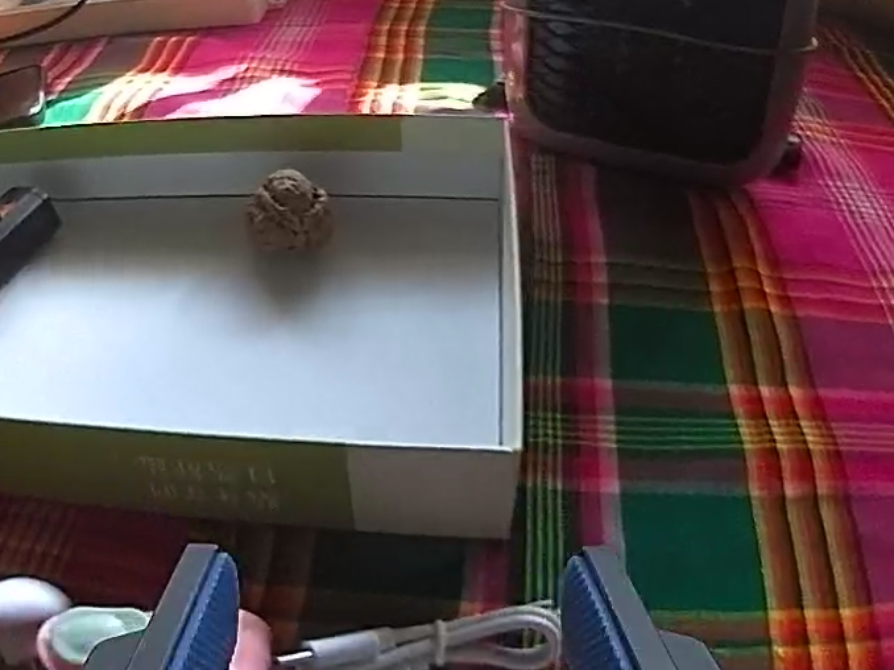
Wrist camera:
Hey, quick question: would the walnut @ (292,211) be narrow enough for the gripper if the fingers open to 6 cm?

yes

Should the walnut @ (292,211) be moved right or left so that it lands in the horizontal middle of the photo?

right

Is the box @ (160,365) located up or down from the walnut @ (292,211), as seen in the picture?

down

